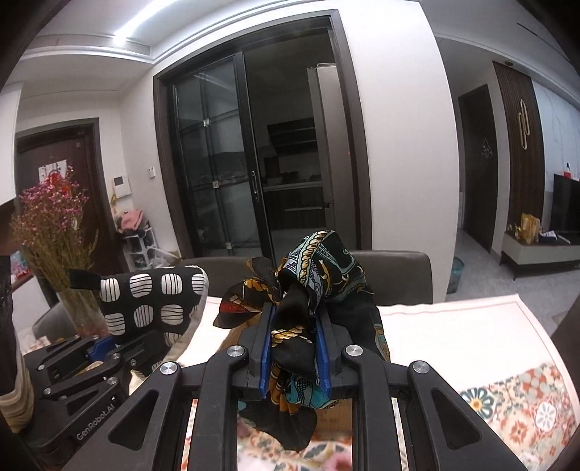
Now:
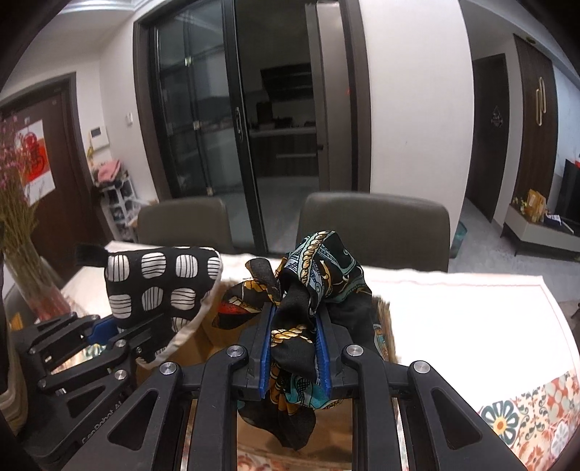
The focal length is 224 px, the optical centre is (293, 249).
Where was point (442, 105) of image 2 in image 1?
[430, 156]
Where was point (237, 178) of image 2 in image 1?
[253, 232]
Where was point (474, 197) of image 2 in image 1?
[473, 231]
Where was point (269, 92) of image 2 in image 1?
[276, 147]
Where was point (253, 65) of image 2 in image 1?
[260, 120]
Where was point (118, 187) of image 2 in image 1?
[141, 236]
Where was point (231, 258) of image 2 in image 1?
hidden
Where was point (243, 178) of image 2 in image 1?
[259, 231]
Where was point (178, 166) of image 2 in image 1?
[198, 219]
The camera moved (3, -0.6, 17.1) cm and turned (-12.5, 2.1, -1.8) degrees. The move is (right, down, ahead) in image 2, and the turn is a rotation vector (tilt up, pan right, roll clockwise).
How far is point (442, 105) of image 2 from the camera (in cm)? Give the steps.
Same point in image 1: (430, 156)
Lens distortion: too large to triangulate
Depth ≈ 76.0 cm
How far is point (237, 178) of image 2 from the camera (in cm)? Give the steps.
Same point in image 1: (253, 232)
Lens distortion: small
Corrected for the turn = (253, 232) rotated by (12.5, -2.1, 1.8) degrees = (244, 179)
Disparity in x = 244 − 237 = 7 px, too small to triangulate
Depth ≈ 144.7 cm
